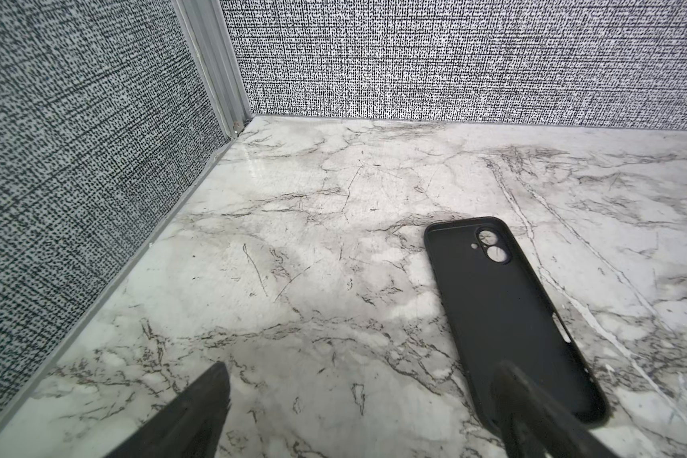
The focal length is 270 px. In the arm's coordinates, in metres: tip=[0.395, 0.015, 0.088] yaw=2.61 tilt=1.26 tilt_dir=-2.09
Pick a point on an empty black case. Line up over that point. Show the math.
Empty black case: pixel (503, 310)
Where the gripper would land: (359, 433)
Gap right in the image ≈ 0.108 m
Gap up in the image ≈ 0.067 m
Image right, in the arm's axes = (cos(yaw), sin(yaw)) = (cos(2.61), sin(2.61)) = (-0.862, 0.507)
Image up, in the arm's axes = (-sin(yaw), cos(yaw)) = (-0.507, -0.862)
Move = gap right × image right + gap up × image up = 0.108 × (-0.862, 0.507) + 0.067 × (-0.507, -0.862) = (-0.127, -0.003) m
Target = tip + move = (0.395, 0.015) + (-0.127, -0.003) = (0.268, 0.012) m
Distance to move = √((-0.127)² + (-0.003)²) = 0.127 m
Lined up already (within 0.02 m)? 0.127 ≥ 0.02, so no
